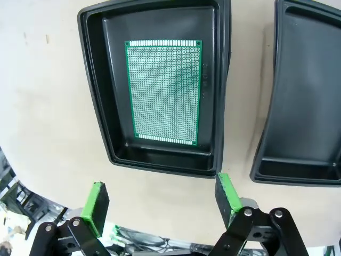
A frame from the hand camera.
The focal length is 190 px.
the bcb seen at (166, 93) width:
7.8 centimeters
